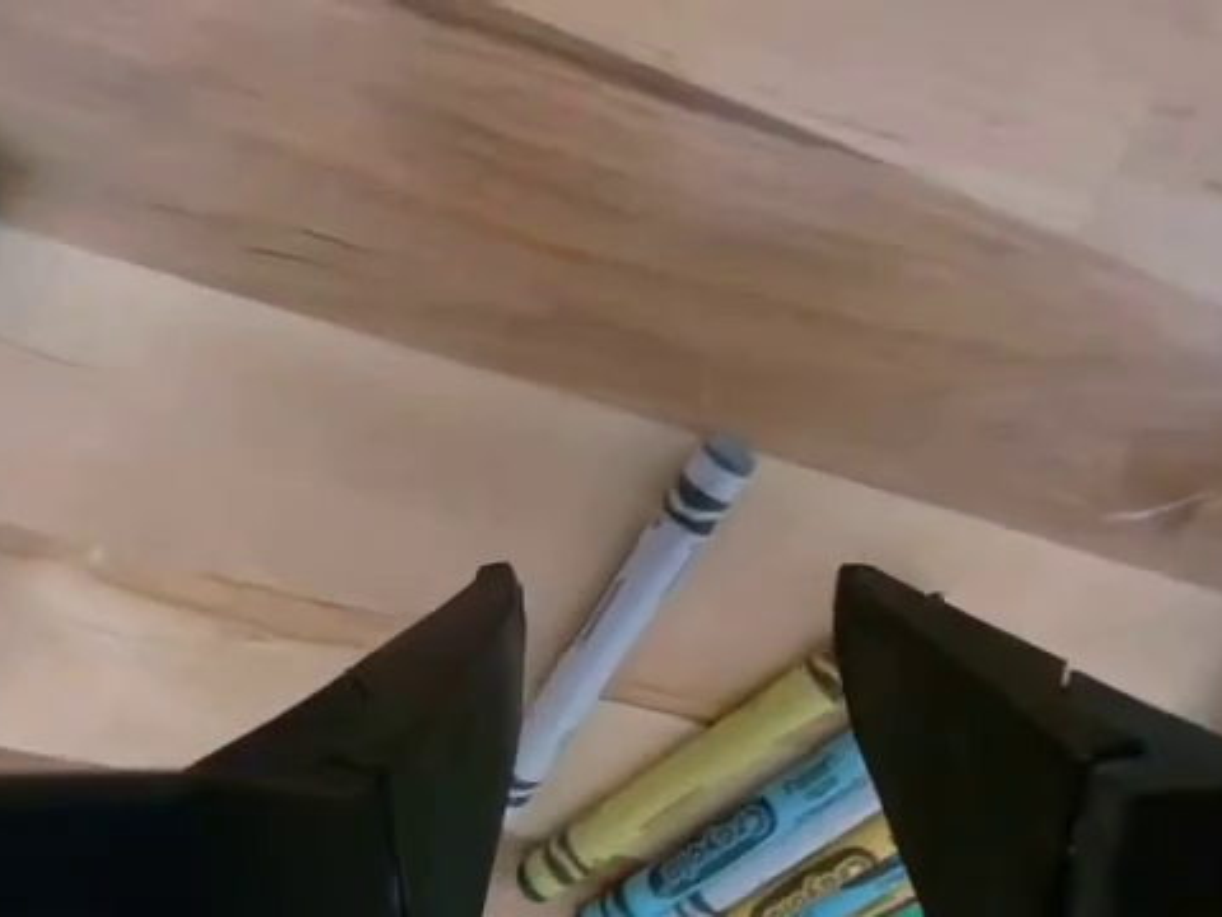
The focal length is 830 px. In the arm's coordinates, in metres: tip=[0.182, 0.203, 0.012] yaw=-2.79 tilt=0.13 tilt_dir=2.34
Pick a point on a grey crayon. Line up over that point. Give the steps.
Grey crayon: pixel (630, 607)
Where the gripper would land: (675, 513)
Offset right in the picture ≈ -0.007 m
Offset up in the picture ≈ -0.019 m
Picture right, in the arm's axes = (cos(yaw), sin(yaw)) = (cos(-2.79), sin(-2.79)) = (-0.939, -0.344)
Picture up, in the arm's axes = (-sin(yaw), cos(yaw)) = (0.344, -0.939)
Move = offset right * picture right + offset up * picture up = -0.007 * (-0.939, -0.344) + (-0.019) * (0.344, -0.939) = (0.000, 0.020) m
Goal = tip + move = (0.182, 0.203) + (0.000, 0.020) = (0.182, 0.223) m
Distance to move = sqrt(0.000^2 + 0.020^2) = 0.02000 m
Lined up before the move (within 0.02 m)? 0.02000 >= 0.02, so no
